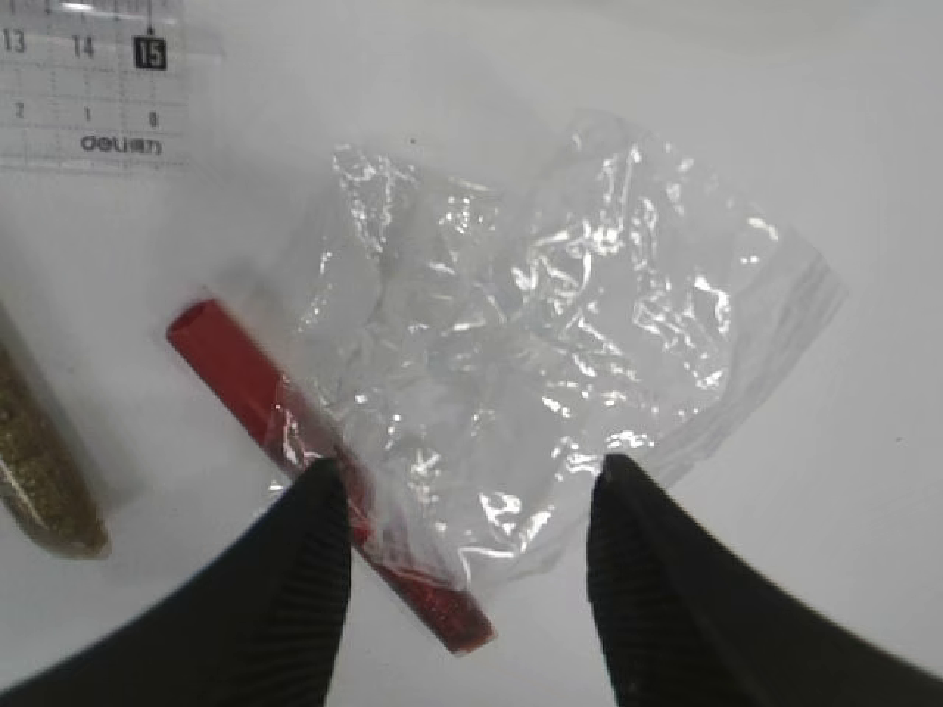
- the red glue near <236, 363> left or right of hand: Left
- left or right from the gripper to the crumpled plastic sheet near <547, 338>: Right
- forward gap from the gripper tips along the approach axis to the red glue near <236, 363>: 3.9 centimetres
